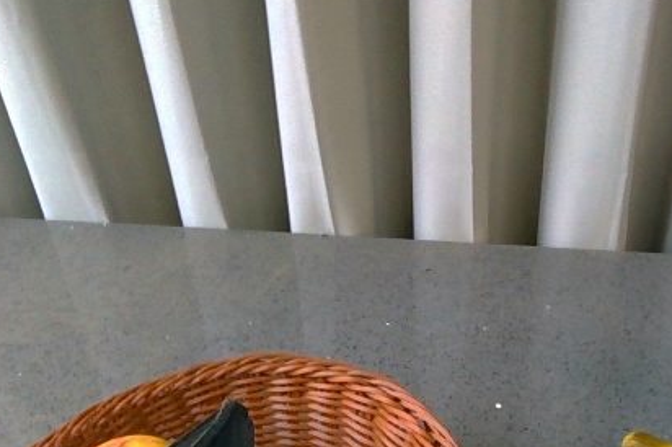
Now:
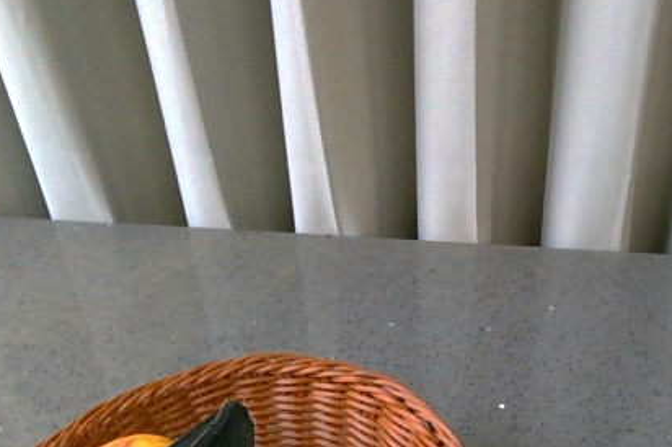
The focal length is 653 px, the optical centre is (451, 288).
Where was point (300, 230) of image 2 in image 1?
[296, 230]
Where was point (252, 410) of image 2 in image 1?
[249, 410]
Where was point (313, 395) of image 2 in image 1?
[309, 395]
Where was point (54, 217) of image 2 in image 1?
[48, 218]
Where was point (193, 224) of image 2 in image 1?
[188, 224]
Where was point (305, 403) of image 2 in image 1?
[301, 403]
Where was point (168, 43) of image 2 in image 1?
[163, 42]
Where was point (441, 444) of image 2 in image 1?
[437, 444]
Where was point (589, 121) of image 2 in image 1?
[585, 120]
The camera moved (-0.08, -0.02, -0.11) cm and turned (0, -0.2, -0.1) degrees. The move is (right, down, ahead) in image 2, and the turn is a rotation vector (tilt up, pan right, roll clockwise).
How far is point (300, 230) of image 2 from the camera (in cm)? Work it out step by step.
In image 1: (296, 230)
Lens distortion: small
Without the rotation = (296, 230) rotated by (0, 0.2, 0.1) degrees = (299, 230)
Disparity in x = 299 − 300 = -1 px, too small to triangulate
Estimated depth ≈ 69.9 cm
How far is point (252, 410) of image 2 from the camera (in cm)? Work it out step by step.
In image 1: (249, 410)
Lens distortion: small
Without the rotation = (249, 410) rotated by (0, 0.2, 0.1) degrees = (251, 410)
Disparity in x = 251 − 252 = -1 px, too small to triangulate
Estimated depth ≈ 39.6 cm
